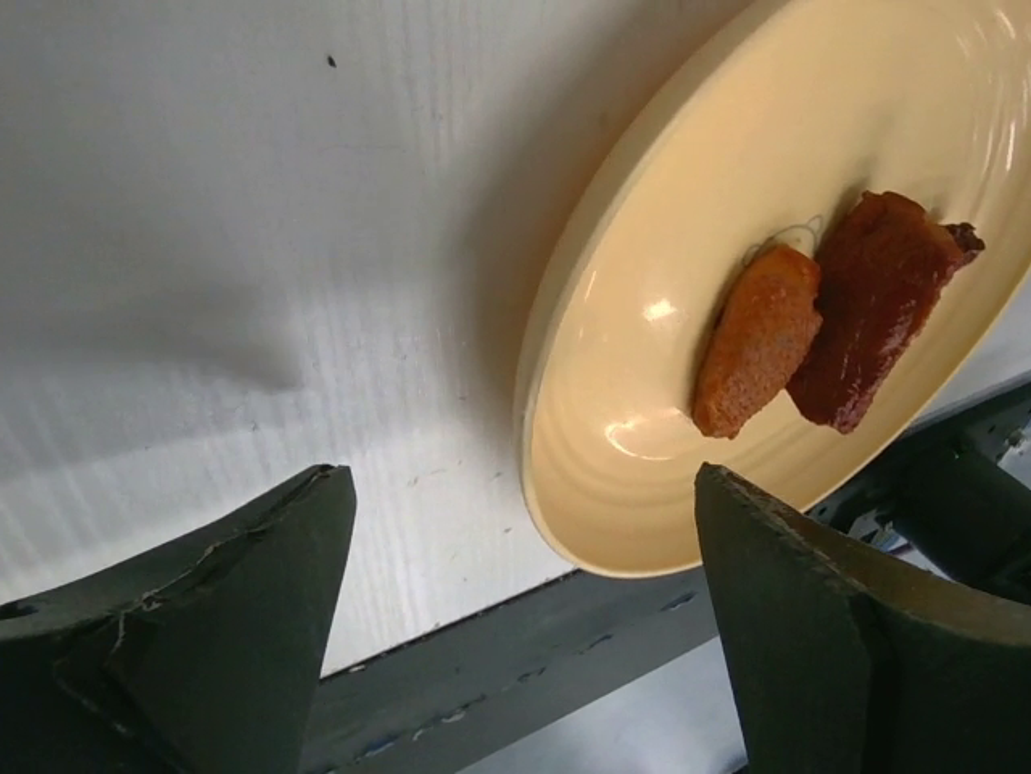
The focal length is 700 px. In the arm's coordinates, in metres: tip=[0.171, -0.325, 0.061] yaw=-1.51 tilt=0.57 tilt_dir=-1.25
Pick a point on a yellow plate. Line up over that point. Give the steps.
Yellow plate: at (928, 100)
Going straight down, the gripper lands at: (443, 383)
Offset right in the image ≈ 0.145 m
Offset up in the image ≈ 0.046 m
Image right, in the arm's axes = (cos(yaw), sin(yaw)) = (cos(-1.51), sin(-1.51)) = (0.061, -0.998)
Image up, in the arm's axes = (-sin(yaw), cos(yaw)) = (0.998, 0.061)
Move = offset right × image right + offset up × image up = 0.145 × (0.061, -0.998) + 0.046 × (0.998, 0.061) = (0.055, -0.142) m
Goal = tip + move = (0.171, -0.325) + (0.055, -0.142) = (0.226, -0.467) m
Distance to move = √(0.055² + (-0.142)²) = 0.152 m
Already lined up (within 0.02 m)? 0.152 ≥ 0.02, so no
